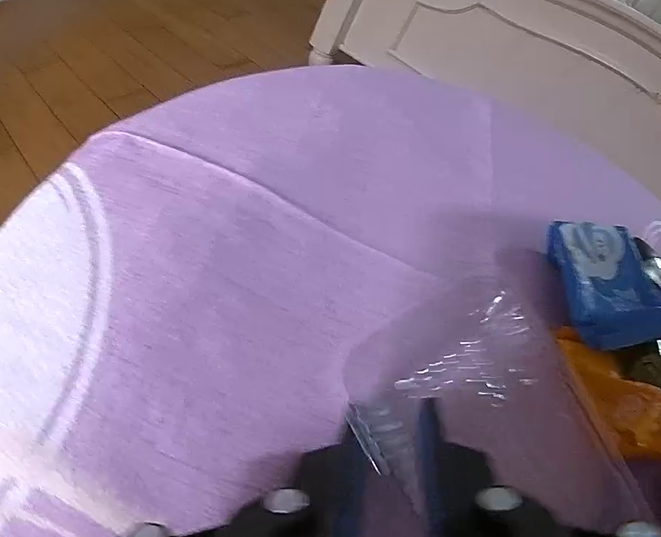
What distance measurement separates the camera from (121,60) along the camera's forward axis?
44.51 inches

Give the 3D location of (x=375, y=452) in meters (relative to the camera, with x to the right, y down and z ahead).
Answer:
(0.011, 0.050, 0.115)

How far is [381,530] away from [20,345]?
4.18 inches

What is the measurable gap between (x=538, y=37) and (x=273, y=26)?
1009 mm

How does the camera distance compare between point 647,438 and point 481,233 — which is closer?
point 647,438

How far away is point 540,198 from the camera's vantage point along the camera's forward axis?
229 mm

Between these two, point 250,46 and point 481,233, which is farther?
point 250,46

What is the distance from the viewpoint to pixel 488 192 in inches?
8.35

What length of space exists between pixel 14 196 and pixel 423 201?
0.914 metres

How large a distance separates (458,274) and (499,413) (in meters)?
0.057

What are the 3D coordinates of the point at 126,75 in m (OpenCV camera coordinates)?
(-0.582, -0.539, 1.092)

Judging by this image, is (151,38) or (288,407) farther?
(151,38)

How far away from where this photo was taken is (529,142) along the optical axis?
262mm

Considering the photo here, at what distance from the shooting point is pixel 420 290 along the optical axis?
0.519ft

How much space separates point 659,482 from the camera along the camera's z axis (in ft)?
0.444

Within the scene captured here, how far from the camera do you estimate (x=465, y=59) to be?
39.47 inches

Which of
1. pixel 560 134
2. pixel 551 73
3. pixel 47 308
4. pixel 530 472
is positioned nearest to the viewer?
pixel 47 308

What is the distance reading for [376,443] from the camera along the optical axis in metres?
0.117

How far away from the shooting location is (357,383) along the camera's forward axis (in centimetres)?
12.8

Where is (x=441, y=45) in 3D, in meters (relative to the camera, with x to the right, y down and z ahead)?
(0.260, -0.565, 1.017)

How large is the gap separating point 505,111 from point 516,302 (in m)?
0.163

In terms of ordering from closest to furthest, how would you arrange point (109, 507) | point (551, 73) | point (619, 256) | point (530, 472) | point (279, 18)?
point (109, 507) → point (530, 472) → point (619, 256) → point (551, 73) → point (279, 18)

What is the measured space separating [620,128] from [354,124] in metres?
0.947
